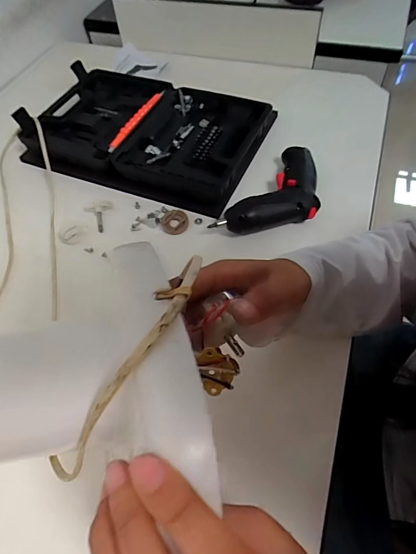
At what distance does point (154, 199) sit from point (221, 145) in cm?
12.1

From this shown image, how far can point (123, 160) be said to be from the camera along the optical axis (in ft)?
1.686

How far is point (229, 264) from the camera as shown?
25.3 cm

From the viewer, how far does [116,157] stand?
0.517m

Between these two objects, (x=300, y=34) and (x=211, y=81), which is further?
(x=211, y=81)

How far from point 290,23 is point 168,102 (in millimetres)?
265

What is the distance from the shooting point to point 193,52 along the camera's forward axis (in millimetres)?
733

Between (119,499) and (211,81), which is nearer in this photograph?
(119,499)

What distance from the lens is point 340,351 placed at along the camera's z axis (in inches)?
14.88

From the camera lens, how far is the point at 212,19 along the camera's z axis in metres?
0.665

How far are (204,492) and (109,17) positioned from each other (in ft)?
3.327

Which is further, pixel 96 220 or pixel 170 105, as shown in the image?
pixel 170 105

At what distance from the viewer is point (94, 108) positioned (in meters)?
0.614

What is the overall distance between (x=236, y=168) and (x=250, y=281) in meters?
0.287

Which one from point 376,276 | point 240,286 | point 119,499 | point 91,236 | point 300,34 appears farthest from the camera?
point 300,34

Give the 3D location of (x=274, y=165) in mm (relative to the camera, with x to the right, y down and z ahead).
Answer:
(98, -164, 544)

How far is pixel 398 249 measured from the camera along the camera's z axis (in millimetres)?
345

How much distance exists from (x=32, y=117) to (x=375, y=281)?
554 millimetres

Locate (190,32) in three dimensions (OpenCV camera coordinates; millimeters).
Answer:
(-34, -465, 702)

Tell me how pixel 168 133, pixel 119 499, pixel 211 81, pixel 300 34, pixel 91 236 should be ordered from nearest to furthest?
pixel 119 499 → pixel 91 236 → pixel 168 133 → pixel 300 34 → pixel 211 81

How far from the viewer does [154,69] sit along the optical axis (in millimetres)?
724

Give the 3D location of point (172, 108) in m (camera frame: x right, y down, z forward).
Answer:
(-0.056, -0.268, 0.585)

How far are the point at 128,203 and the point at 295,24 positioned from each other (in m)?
0.444
